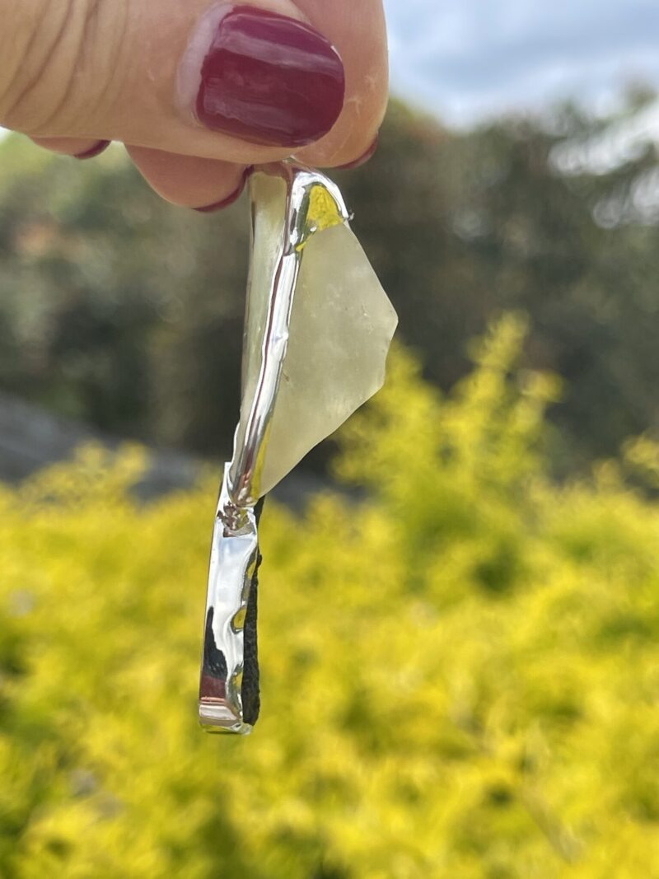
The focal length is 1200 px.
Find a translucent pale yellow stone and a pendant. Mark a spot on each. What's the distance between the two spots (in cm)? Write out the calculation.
Translucent pale yellow stone: pixel (317, 336), depth: about 11.8 cm
Pendant: pixel (287, 399), depth: about 11.5 cm
Gap in the image plane: about 0.7 cm
Depth gap = 11.8 - 11.5 = 0.3 cm
Total distance = sqrt(gap in the image plane^2 + depth gap^2) = sqrt(0.7^2 + 0.3^2) = 0.8 cm
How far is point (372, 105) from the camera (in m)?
0.129
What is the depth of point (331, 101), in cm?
12.1
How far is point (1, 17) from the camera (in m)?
0.115
